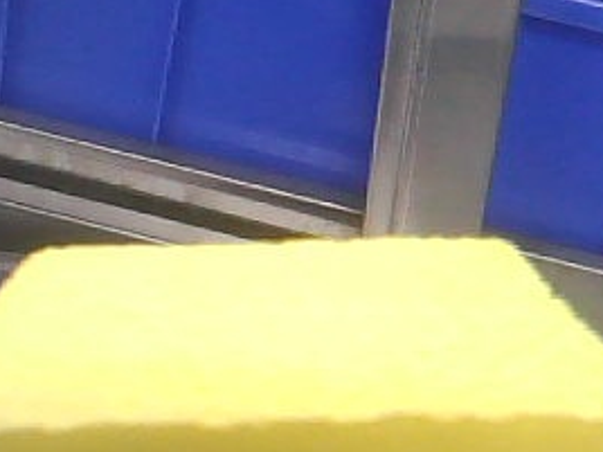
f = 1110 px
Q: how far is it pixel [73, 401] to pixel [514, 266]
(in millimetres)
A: A straight line from pixel [73, 401] to pixel [514, 266] would be 45 mm long.
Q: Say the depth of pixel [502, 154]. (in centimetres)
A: The z-distance from the camera to pixel [502, 154] is 65.6 cm.
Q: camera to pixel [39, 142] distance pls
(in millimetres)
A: Pixel [39, 142] lies at roughly 653 mm from the camera.
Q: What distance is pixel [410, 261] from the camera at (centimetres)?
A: The depth of pixel [410, 261] is 10.3 cm.
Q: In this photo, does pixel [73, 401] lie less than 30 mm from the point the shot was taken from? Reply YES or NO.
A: NO
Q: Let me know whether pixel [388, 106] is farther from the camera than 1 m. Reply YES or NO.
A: NO
